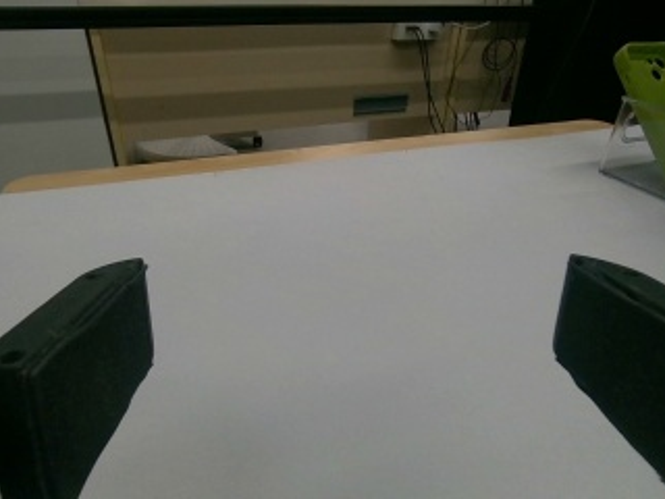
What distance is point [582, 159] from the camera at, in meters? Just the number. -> 0.494
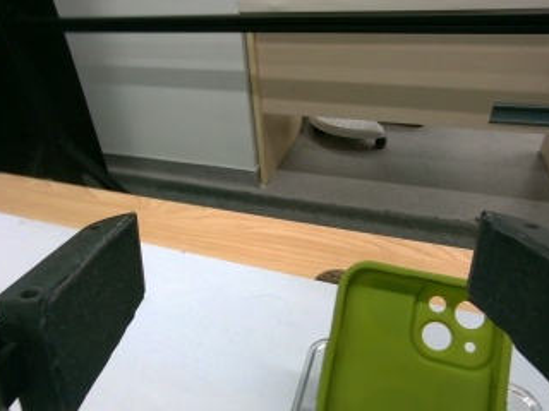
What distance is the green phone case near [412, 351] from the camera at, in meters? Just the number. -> 0.173
